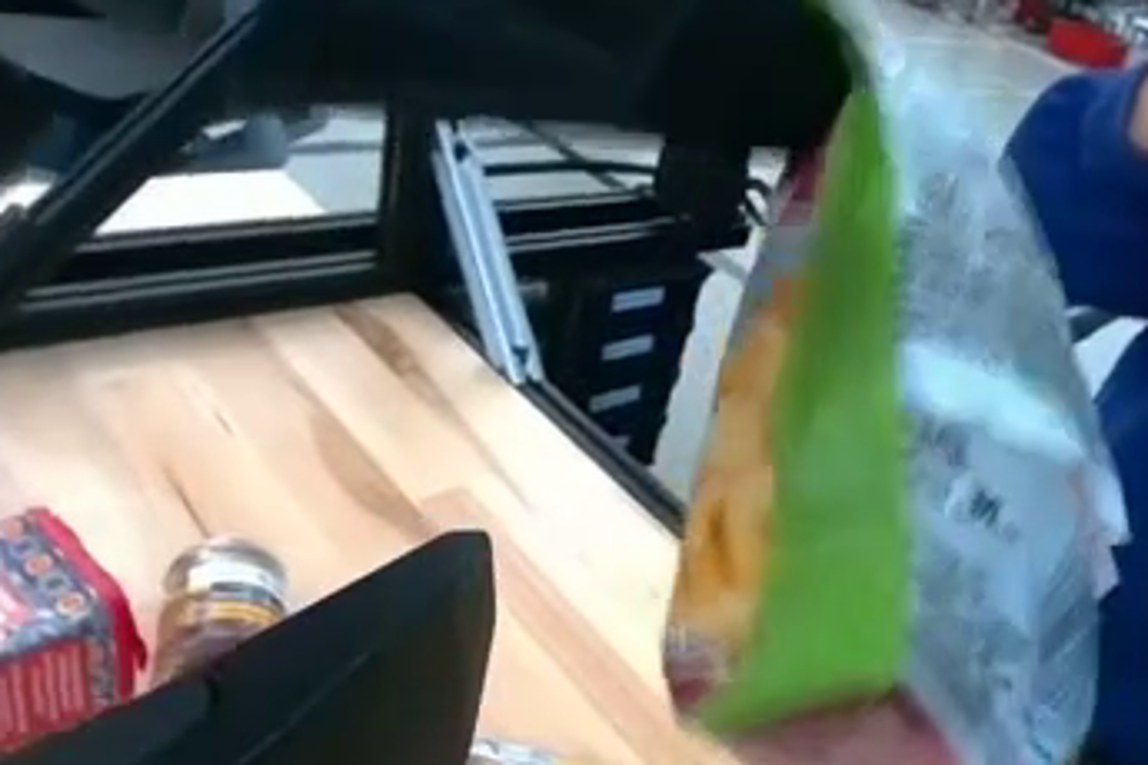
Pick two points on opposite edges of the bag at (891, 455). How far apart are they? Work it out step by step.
Actual span ≈ 4.6 cm
Edges: (714, 424), (1120, 497)
Apparent span = √((1120 - 714)² + (497 - 424)²) = 413 px
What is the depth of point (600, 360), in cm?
77.2
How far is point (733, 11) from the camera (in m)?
0.122
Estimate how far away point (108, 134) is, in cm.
49.3
